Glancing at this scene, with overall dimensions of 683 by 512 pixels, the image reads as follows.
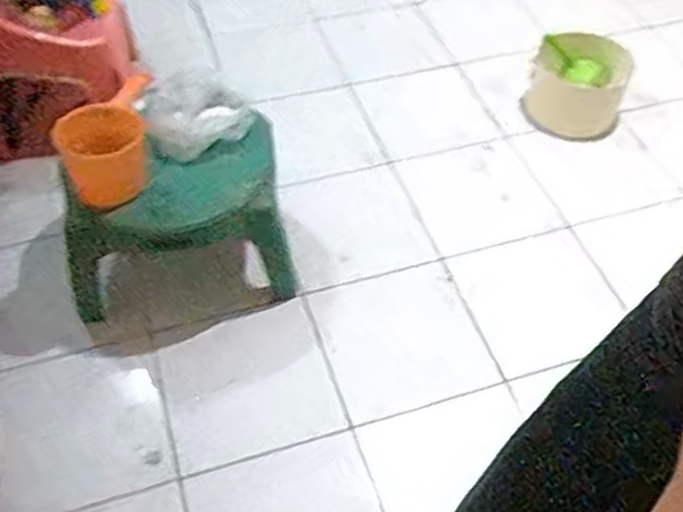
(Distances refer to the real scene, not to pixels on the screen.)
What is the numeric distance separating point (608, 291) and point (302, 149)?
2.325 ft

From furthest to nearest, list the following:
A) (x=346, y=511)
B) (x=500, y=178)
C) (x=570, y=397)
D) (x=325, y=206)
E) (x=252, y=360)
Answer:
(x=500, y=178) → (x=325, y=206) → (x=252, y=360) → (x=346, y=511) → (x=570, y=397)

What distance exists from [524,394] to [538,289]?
28.2cm

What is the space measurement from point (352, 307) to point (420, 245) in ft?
1.19

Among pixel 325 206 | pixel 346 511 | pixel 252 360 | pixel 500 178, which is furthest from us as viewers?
pixel 500 178

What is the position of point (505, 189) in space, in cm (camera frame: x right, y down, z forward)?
(37.3, -15.2, 164.7)

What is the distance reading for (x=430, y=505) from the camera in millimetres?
1184

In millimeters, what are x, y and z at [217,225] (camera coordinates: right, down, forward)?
(-217, -53, 1270)

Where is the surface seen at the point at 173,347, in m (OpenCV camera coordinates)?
(-0.290, 0.158, 1.256)

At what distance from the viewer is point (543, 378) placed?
50.89 inches

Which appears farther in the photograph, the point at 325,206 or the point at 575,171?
the point at 575,171

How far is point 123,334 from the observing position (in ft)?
4.33

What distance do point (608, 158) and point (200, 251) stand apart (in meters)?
1.00

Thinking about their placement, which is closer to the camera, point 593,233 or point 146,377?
point 146,377

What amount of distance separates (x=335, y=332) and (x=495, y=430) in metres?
0.33

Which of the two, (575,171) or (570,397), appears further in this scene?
(575,171)

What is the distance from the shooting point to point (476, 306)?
56.53 inches

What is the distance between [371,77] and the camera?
6.702 ft

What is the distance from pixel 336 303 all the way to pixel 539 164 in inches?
25.09

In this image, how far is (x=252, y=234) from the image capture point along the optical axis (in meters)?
1.36

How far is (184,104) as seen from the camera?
1.20m

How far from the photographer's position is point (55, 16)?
1.32 metres

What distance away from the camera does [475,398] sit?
4.201ft
